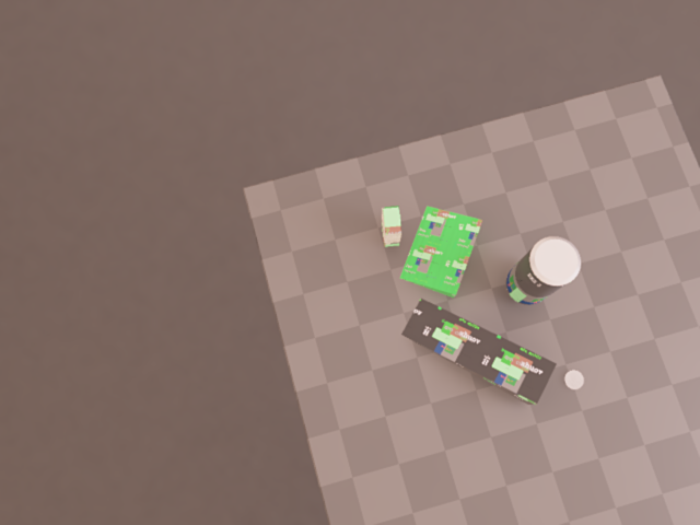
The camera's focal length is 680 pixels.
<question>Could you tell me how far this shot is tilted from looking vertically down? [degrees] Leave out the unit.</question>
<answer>13</answer>
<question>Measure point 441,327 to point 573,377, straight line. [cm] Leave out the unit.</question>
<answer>16.8</answer>
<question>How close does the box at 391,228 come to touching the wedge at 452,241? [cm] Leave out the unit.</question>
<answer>1.6</answer>
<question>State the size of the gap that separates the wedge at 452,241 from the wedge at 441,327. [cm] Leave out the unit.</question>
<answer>1.4</answer>
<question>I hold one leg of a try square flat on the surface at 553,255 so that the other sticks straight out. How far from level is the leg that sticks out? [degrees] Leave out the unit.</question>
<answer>90</answer>
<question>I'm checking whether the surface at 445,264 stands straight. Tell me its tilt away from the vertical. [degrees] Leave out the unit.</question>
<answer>73</answer>
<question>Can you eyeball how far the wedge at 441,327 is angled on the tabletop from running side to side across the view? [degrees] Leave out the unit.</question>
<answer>29</answer>
